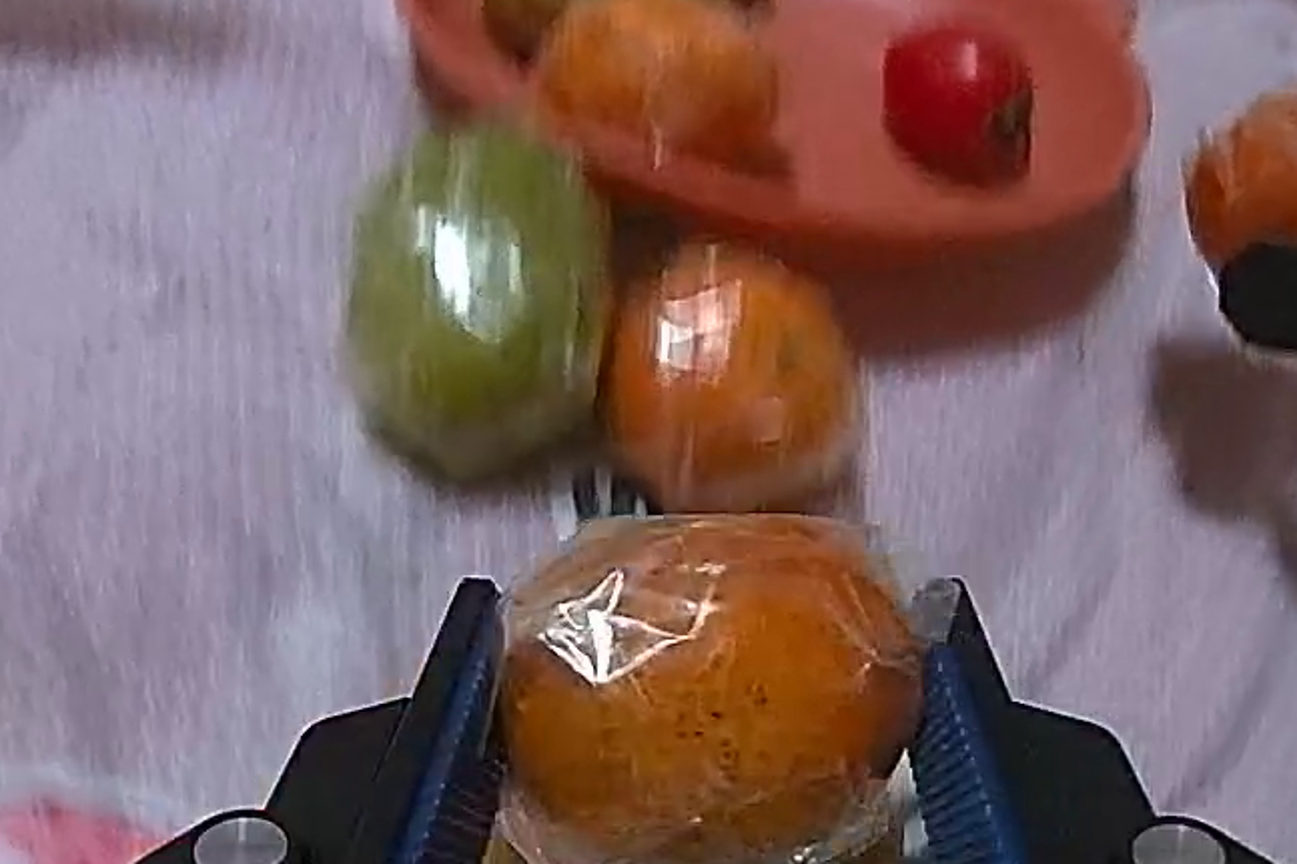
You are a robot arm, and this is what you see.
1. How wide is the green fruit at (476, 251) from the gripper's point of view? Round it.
4 centimeters
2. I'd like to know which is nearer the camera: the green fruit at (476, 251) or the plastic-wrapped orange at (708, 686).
The plastic-wrapped orange
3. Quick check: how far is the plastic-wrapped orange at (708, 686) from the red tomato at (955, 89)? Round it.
17 centimeters
